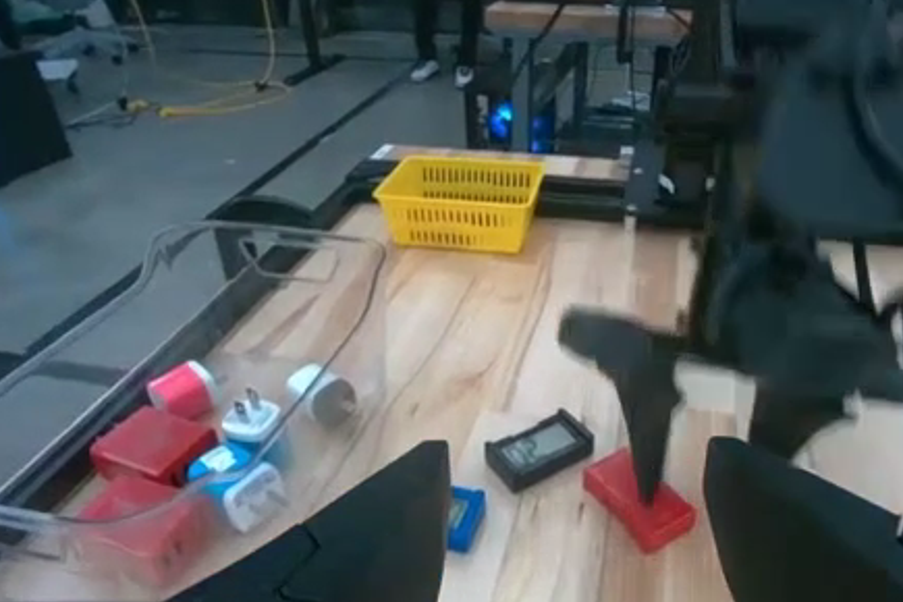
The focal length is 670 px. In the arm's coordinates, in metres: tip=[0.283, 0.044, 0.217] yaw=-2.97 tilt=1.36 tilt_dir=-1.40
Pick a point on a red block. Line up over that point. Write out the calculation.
Red block: at (657, 522)
Where the gripper would land: below the picture
Offset right in the picture ≈ 0.060 m
Offset up in the picture ≈ 0.184 m
Picture right, in the arm's axes = (cos(yaw), sin(yaw)) = (cos(-2.97), sin(-2.97)) = (-0.985, -0.171)
Picture up, in the arm's axes = (-sin(yaw), cos(yaw)) = (0.171, -0.985)
Move = offset right · picture right + offset up · picture up = 0.060 · (-0.985, -0.171) + 0.184 · (0.171, -0.985) = (-0.028, -0.191) m
New position = tip + move = (0.283, 0.044) + (-0.028, -0.191) = (0.255, -0.147) m
Distance to move = √((-0.028)² + (-0.191)²) = 0.193 m
Lined up already (within 0.02 m)? 0.193 ≥ 0.02, so no
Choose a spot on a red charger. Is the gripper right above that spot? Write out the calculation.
Red charger: at (150, 549)
Where the gripper would land: below the picture
Offset right in the picture ≈ -0.202 m
Offset up in the picture ≈ 0.150 m
Picture right, in the arm's axes = (cos(yaw), sin(yaw)) = (cos(-2.97), sin(-2.97)) = (-0.985, -0.171)
Picture up, in the arm's axes = (-sin(yaw), cos(yaw)) = (0.171, -0.985)
Move = offset right · picture right + offset up · picture up = -0.202 · (-0.985, -0.171) + 0.150 · (0.171, -0.985) = (0.225, -0.113) m
New position = tip + move = (0.283, 0.044) + (0.225, -0.113) = (0.508, -0.069) m
Distance to move = √(0.225² + (-0.113)²) = 0.252 m
Lined up (within 0.02 m)? 0.252 ≥ 0.02, so no
